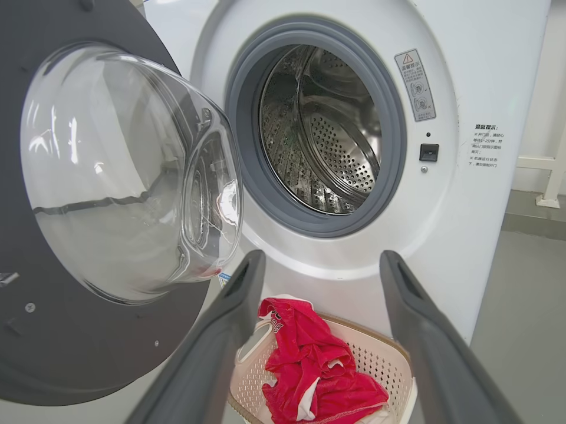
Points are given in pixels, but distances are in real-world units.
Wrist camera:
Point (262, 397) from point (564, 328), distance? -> 26.4 inches
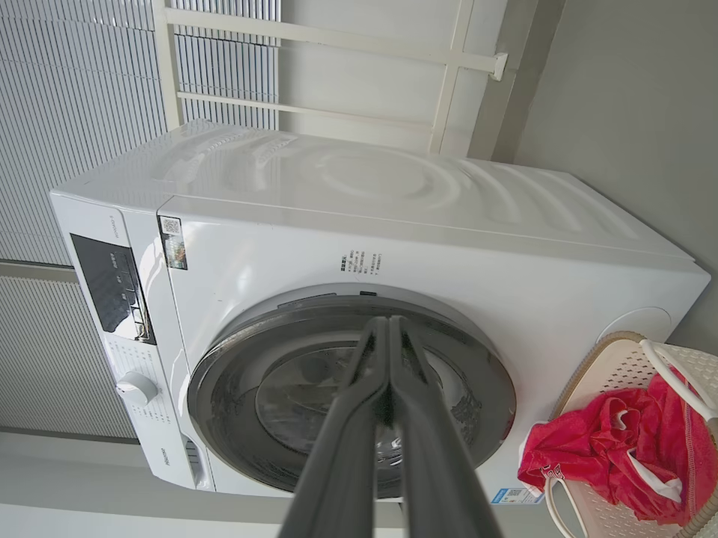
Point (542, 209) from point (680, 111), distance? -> 10.3 inches
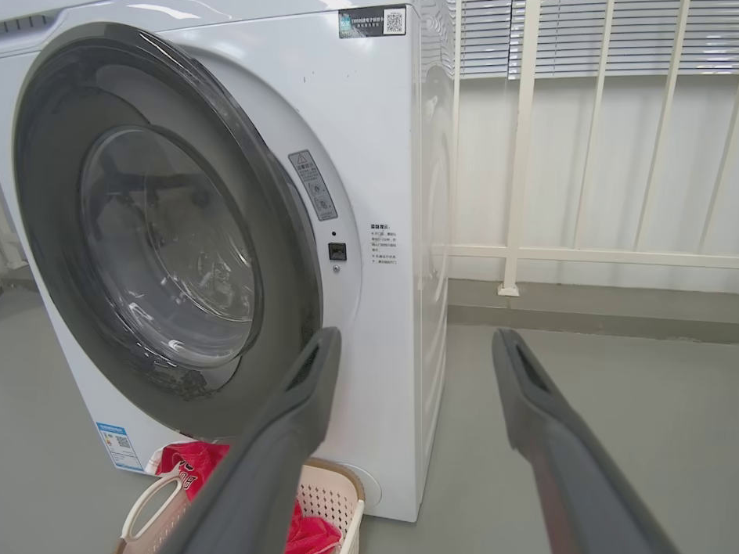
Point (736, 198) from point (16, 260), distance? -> 109.0 inches
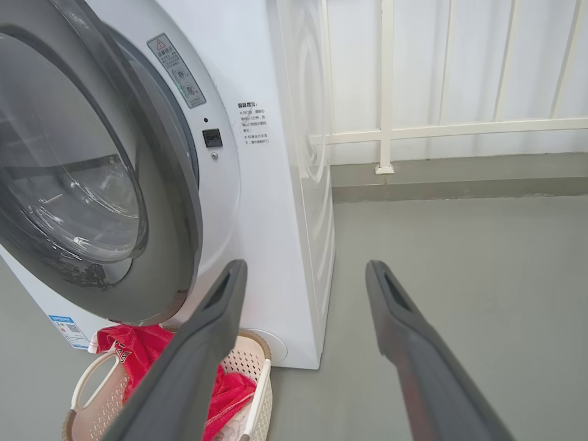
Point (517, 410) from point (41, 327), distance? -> 42.6 inches
